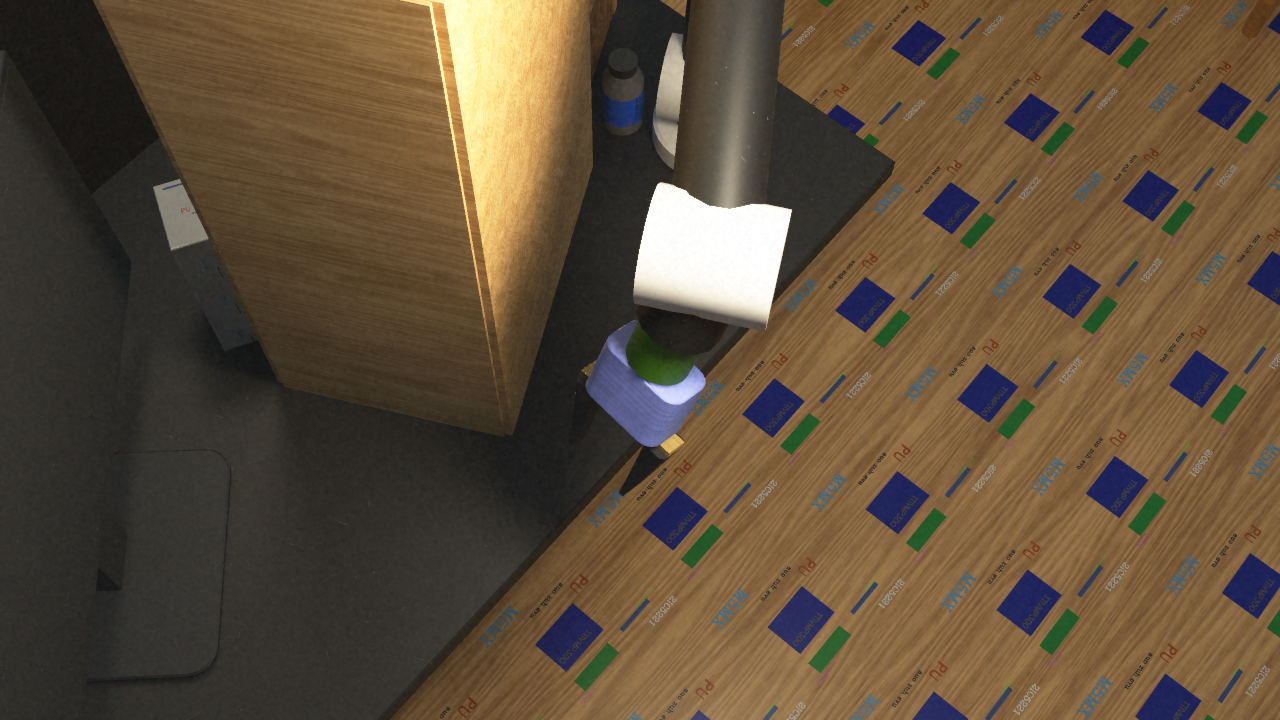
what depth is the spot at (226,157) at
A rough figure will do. ~1.1 m
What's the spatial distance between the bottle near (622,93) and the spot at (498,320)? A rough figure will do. ~0.4 m
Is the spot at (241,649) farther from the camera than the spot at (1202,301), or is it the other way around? The spot at (1202,301)
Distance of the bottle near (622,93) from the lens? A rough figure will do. ~1.5 m
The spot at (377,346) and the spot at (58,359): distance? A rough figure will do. ~0.3 m
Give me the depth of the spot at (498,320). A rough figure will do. ~1.3 m
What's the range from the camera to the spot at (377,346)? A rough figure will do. ~1.3 m
